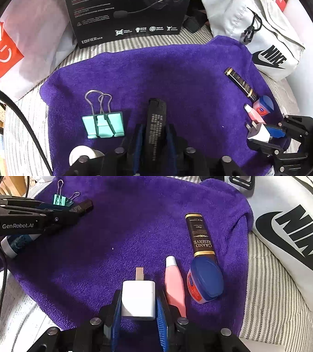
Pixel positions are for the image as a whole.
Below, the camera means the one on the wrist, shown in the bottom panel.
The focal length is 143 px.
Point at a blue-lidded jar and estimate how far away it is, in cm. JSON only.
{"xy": [206, 281], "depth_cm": 9.6}
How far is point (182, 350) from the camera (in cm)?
6.1
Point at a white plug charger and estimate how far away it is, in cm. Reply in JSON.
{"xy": [138, 300], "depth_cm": 10.3}
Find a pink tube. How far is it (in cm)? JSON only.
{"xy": [174, 283], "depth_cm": 11.9}
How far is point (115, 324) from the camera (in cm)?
7.9
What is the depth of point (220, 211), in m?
0.152
